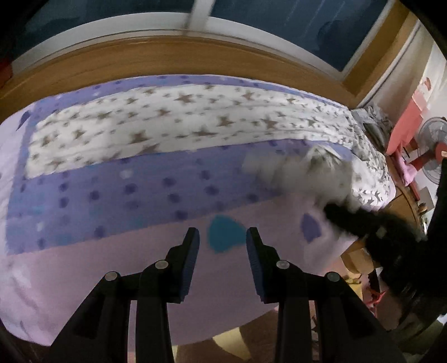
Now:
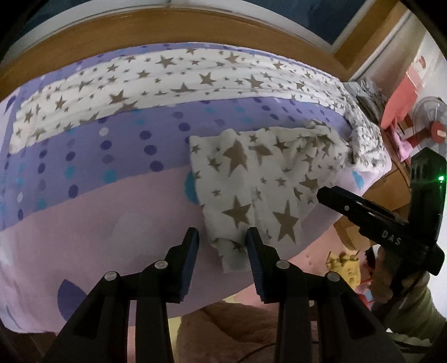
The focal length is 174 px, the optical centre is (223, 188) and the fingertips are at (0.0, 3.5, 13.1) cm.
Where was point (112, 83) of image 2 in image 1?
[132, 120]
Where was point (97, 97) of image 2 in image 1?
[118, 133]
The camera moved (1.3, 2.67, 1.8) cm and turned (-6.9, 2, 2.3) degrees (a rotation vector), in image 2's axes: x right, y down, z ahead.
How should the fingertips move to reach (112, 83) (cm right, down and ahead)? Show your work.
Same point in image 1: (132, 120)
Lens distortion: too large to triangulate
Estimated depth ≈ 15.8 cm
Right of the camera ≈ -14.2 cm
Down from the camera ≈ -13.4 cm
From the fingertips = (right, down, depth) − fingertips = (-14.2, -13.4, 15.8) − (0.0, 3.5, 13.1) = (-14.2, -16.9, 2.7) cm
Is that point where the fingertips would close? no
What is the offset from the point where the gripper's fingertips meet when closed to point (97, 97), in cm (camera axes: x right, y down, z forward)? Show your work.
Same point in image 1: (118, 133)
Lens distortion: too large to triangulate
Estimated depth ≈ 14.6 cm
Right of the camera ≈ -15.2 cm
Down from the camera ≈ -11.1 cm
From the fingertips = (right, down, depth) − fingertips = (-15.2, -11.1, 14.6) − (0.0, 3.5, 13.1) = (-15.2, -14.6, 1.5) cm
Is that point where the fingertips would close? no
